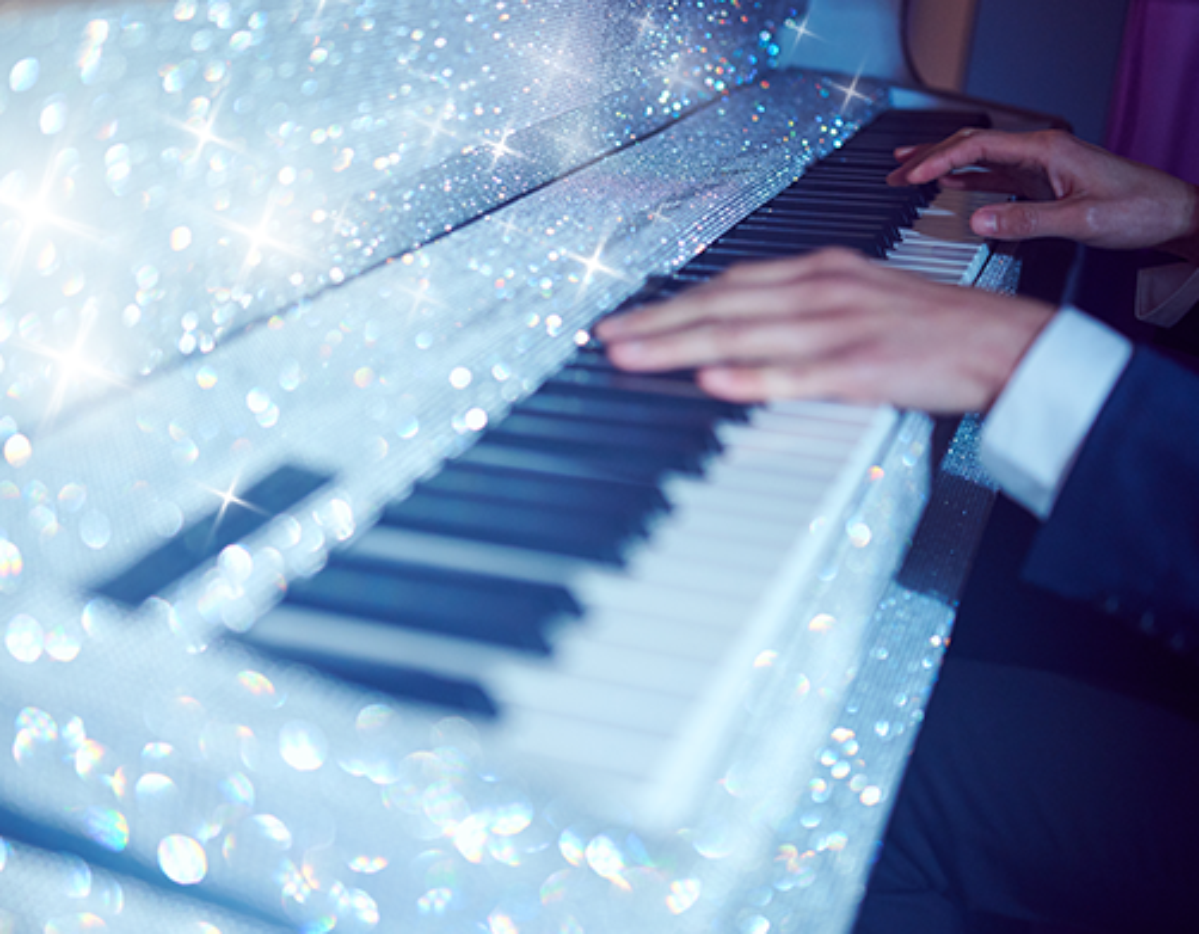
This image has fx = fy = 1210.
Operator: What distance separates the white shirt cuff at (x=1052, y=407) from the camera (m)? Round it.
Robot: 0.47 m
